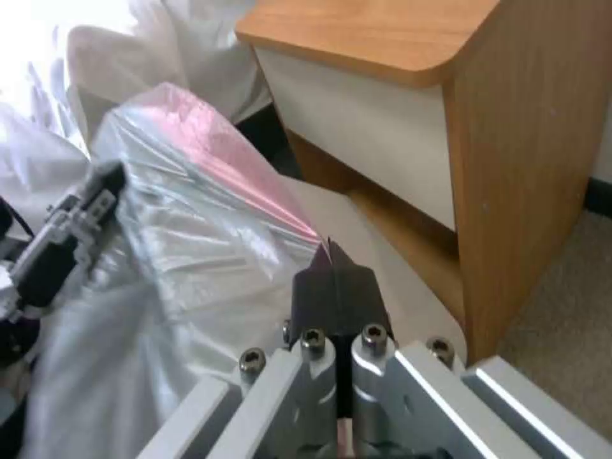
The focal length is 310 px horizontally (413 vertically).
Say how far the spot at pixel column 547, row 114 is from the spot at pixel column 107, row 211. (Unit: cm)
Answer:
approximately 48.2 centimeters
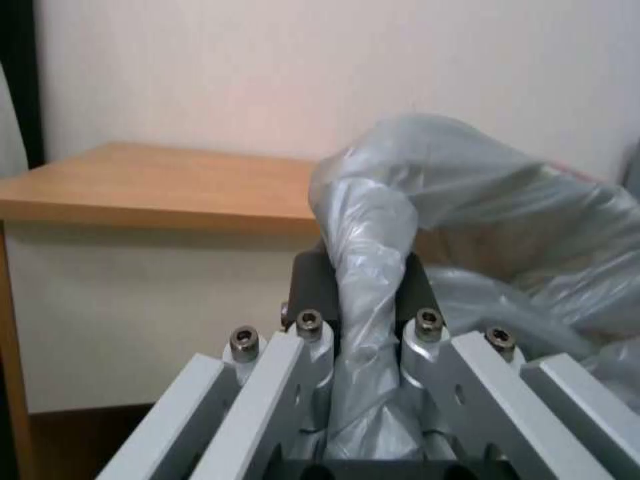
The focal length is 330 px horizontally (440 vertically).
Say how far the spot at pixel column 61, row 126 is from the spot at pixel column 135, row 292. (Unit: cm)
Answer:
approximately 40.2 centimeters
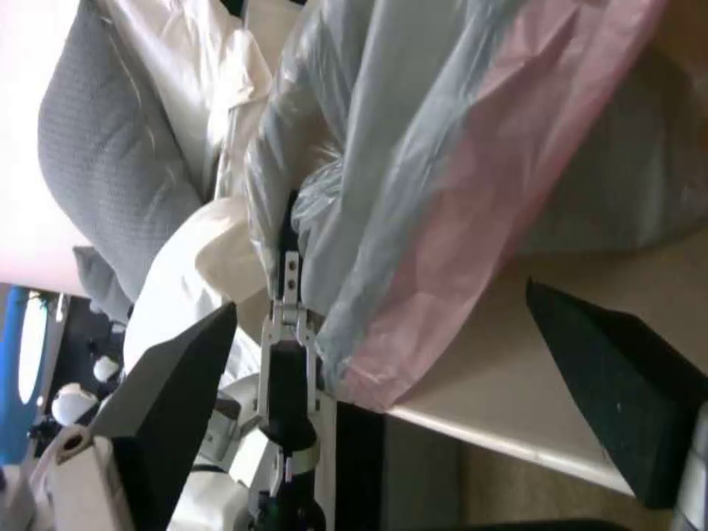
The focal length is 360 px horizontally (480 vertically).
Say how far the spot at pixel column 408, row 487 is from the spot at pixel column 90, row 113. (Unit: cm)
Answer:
approximately 71.2 centimeters
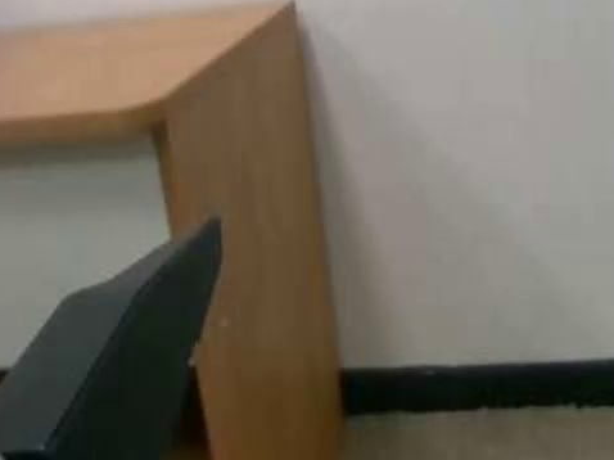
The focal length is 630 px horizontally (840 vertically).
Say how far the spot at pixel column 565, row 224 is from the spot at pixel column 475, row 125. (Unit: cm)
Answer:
approximately 14.6 centimeters
